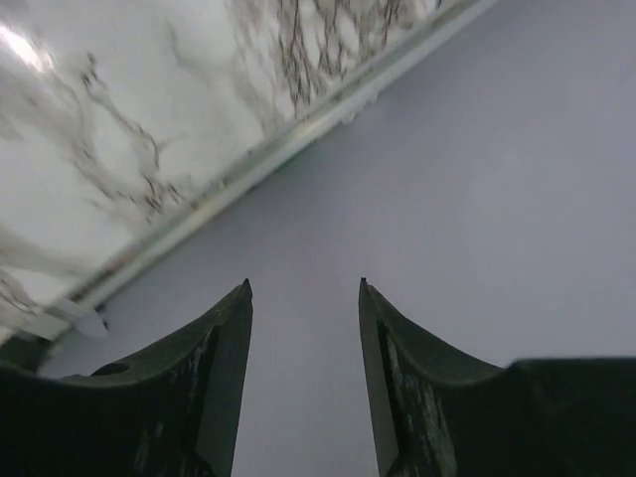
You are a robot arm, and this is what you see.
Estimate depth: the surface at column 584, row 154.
0.197 m.

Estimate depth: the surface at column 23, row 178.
0.203 m.

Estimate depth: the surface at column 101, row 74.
0.187 m.

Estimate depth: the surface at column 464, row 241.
0.202 m.

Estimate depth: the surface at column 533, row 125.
0.221 m.

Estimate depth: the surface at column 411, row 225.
0.222 m.

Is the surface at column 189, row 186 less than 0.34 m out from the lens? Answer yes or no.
Yes.

